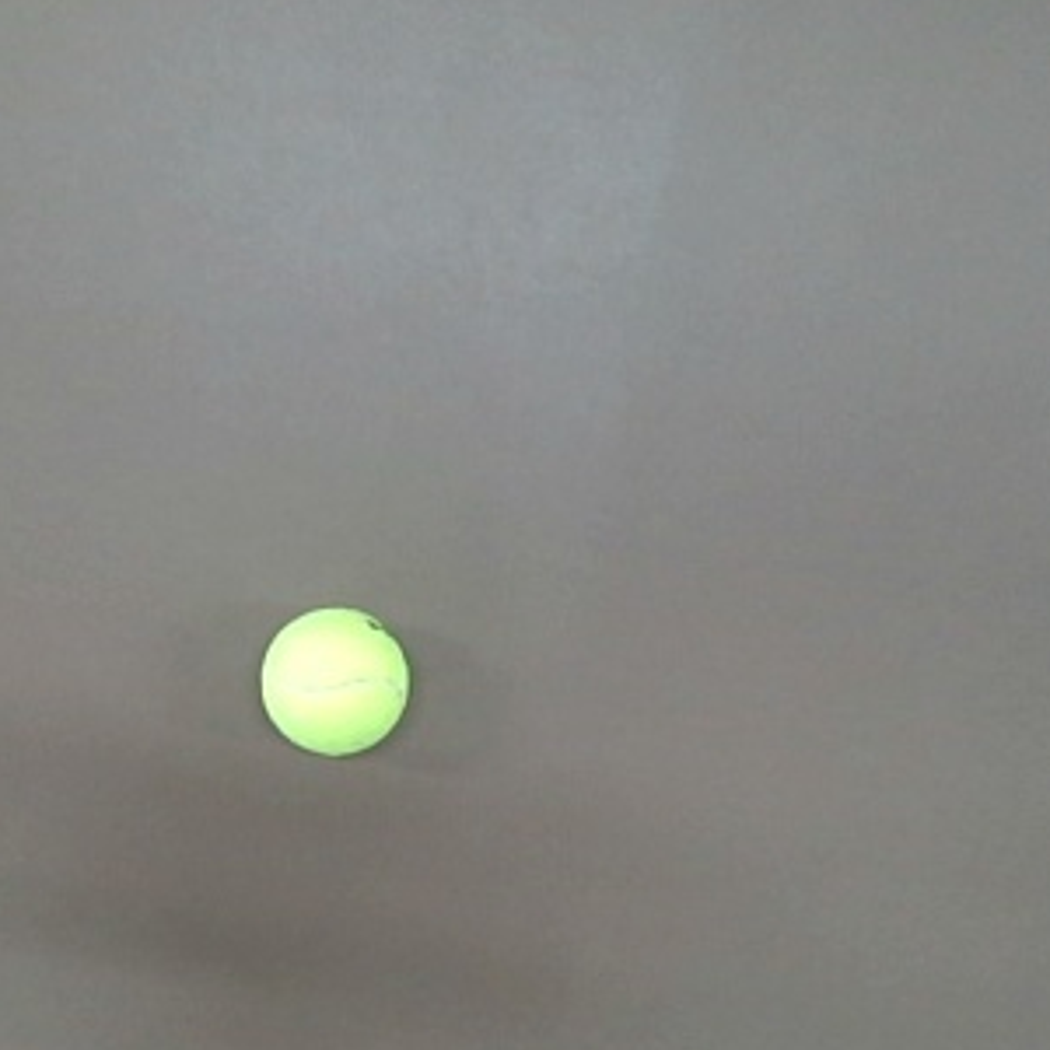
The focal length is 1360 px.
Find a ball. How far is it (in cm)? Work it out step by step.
Position in the image: (341, 684)
Edge pixels: (260, 682), (411, 682)
Span in the image = 411 − 260 = 151 px
True span ≈ 6.7 cm
Depth = focal length × true span ÷ span in the image = 1360 × 6.7 ÷ 151 = 60.3 cm
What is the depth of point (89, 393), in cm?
63.0
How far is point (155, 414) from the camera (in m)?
0.630
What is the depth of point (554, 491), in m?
0.626
